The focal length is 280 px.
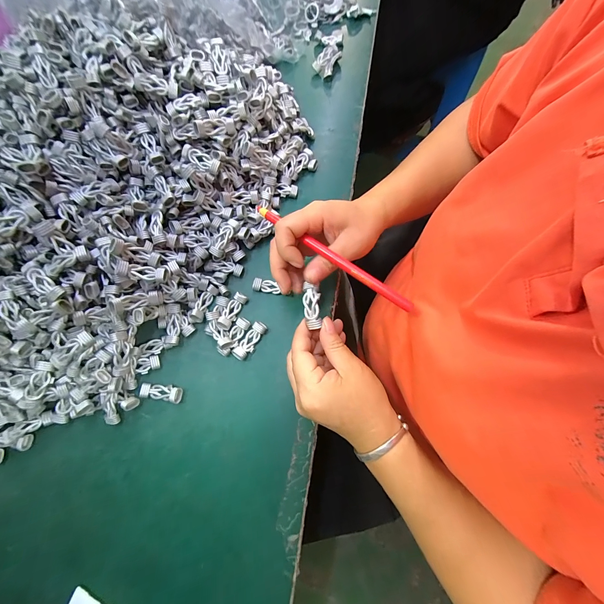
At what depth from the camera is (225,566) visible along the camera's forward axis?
25.6cm

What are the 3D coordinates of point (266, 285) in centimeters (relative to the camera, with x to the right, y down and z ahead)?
(-4.2, -2.0, 32.6)

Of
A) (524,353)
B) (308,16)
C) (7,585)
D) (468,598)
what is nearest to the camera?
(524,353)

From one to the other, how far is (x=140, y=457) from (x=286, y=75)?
530mm

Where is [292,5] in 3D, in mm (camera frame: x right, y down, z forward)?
(-15, -459, 429)

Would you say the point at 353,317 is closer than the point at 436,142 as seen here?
No

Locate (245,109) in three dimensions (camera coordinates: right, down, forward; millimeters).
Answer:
(-62, -212, 305)

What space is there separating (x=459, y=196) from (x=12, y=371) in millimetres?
443

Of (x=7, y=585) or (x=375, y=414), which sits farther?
(x=7, y=585)

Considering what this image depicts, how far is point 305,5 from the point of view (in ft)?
1.409

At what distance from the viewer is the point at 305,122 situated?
0.375 metres

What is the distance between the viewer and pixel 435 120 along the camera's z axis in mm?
910

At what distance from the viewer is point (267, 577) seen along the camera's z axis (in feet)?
0.825

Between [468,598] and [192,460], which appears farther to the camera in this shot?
[192,460]

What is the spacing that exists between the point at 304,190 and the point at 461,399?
29.8cm

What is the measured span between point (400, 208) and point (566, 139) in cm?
13.9

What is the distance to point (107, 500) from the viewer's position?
0.890 feet

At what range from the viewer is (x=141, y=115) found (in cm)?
31.4

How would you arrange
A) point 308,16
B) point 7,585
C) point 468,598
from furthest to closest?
point 308,16, point 7,585, point 468,598

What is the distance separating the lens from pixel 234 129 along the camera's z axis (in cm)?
31.0

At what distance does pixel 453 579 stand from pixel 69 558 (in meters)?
0.333

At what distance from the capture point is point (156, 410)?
29.2 cm

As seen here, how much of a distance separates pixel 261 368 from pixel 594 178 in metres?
0.281
